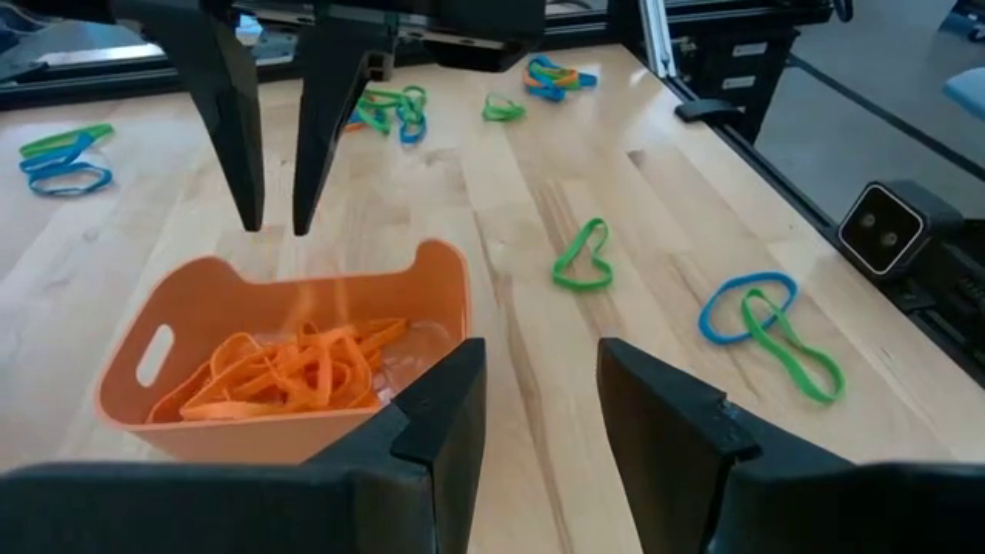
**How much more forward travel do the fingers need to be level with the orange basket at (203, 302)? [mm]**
144 mm.

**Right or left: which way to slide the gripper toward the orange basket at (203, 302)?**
Left.

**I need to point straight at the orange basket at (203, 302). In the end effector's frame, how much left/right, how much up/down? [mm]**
Left: 164 mm, down: 43 mm.

